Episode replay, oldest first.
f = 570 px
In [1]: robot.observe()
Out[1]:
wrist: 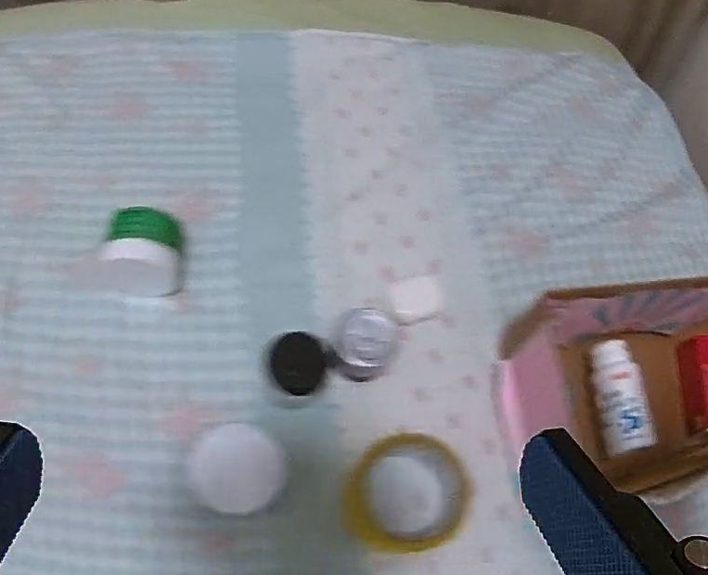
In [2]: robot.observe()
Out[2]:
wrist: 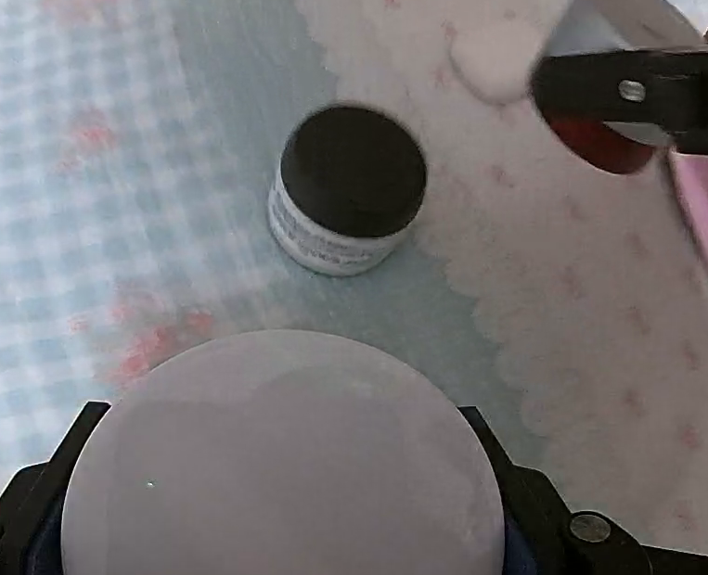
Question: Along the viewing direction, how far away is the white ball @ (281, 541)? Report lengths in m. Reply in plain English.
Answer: The estimated depth of the white ball @ (281, 541) from the camera is 0.073 m.

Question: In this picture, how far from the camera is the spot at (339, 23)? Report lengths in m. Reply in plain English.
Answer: In camera coordinates, the spot at (339, 23) has a depth of 0.273 m.

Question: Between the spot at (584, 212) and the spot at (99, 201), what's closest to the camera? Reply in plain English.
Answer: Looking at the spot at (584, 212) and the spot at (99, 201), the camera sits closer to the spot at (99, 201).

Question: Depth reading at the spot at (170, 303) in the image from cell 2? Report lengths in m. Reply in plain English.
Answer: The z-distance from the camera to the spot at (170, 303) in the image from cell 2 is 0.199 m.

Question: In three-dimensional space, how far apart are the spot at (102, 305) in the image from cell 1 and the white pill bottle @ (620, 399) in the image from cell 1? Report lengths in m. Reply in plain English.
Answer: A straight line from the spot at (102, 305) in the image from cell 1 to the white pill bottle @ (620, 399) in the image from cell 1 would be 0.479 m long.

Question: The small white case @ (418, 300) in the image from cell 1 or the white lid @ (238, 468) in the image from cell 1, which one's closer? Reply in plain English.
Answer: The white lid @ (238, 468) in the image from cell 1 and the small white case @ (418, 300) in the image from cell 1 differ in depth, and the closer of them is the white lid.

